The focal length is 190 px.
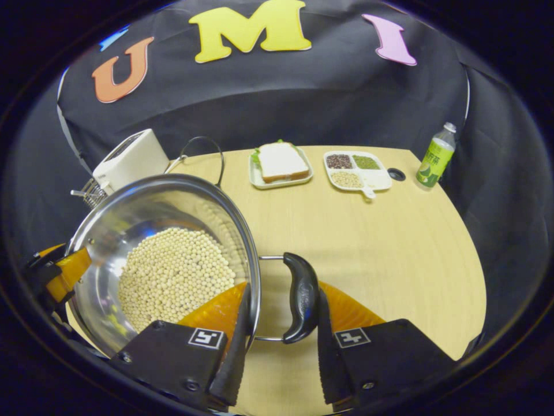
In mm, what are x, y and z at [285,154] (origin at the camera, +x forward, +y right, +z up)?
(455, 21, 154)

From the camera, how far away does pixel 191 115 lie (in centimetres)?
51.9

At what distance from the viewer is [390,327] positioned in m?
0.059

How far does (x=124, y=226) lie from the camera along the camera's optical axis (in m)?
0.205

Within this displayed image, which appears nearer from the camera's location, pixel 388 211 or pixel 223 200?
pixel 223 200

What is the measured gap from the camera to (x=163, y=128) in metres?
0.532

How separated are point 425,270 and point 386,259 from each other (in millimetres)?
93

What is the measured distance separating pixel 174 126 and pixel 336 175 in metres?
0.580

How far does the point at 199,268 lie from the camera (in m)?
0.201

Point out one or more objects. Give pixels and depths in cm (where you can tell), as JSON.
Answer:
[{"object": "sandwich plate", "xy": [279, 165], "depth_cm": 42.9}, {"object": "wooden table", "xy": [369, 248], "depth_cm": 30.8}, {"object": "divided dish", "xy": [358, 170], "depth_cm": 43.1}, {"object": "green bottle", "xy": [435, 156]}]

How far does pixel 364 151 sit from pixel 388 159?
0.084m

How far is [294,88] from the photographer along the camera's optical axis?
478mm

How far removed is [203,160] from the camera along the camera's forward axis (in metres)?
0.548

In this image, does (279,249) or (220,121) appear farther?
(220,121)

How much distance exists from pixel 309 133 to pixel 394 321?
2.194ft

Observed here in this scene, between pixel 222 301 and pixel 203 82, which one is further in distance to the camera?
pixel 203 82

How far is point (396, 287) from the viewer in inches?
9.66

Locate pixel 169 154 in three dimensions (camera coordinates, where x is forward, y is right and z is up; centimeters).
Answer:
(63.5, -43.2, 24.8)
